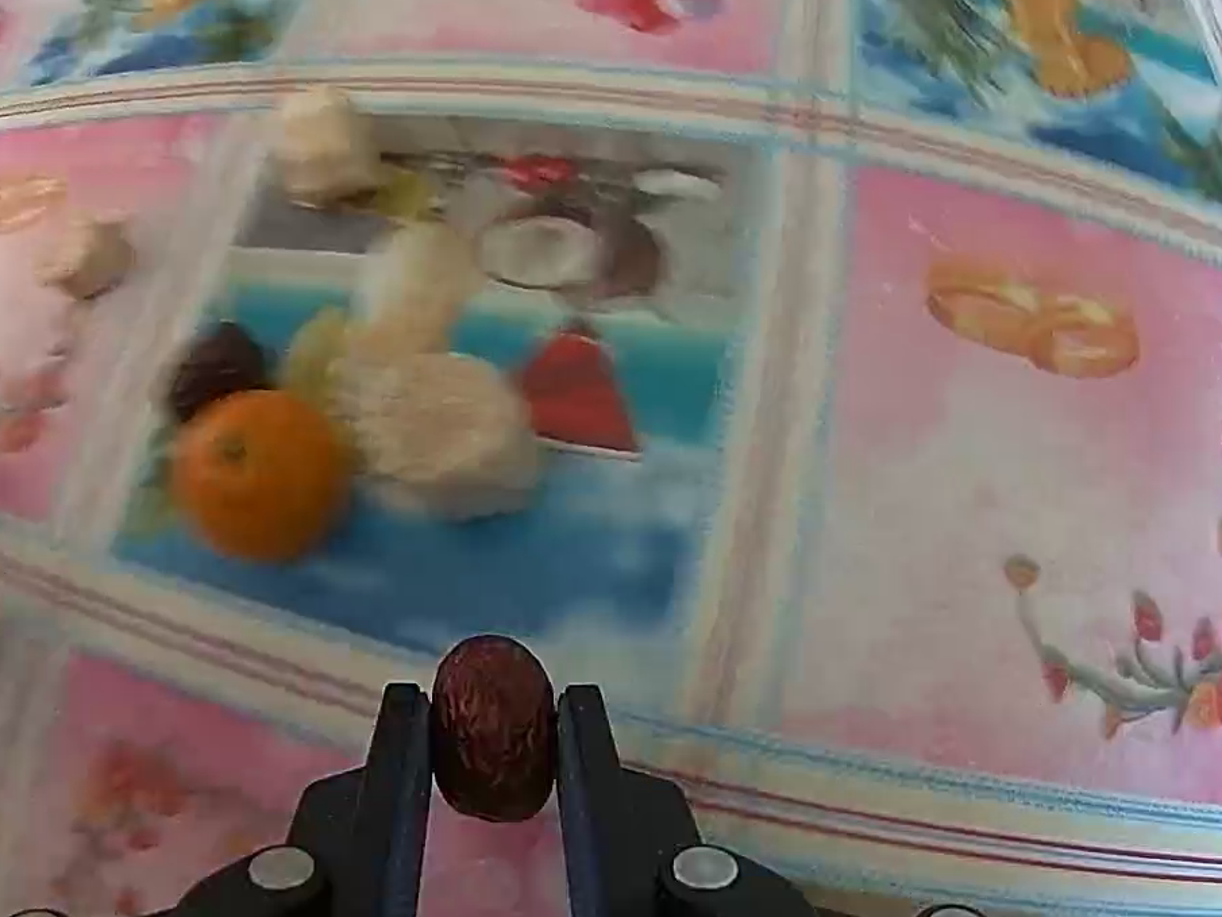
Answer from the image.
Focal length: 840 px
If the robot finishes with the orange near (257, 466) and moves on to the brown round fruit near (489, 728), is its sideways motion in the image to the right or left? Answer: right
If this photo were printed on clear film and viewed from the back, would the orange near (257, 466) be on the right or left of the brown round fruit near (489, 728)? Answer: right
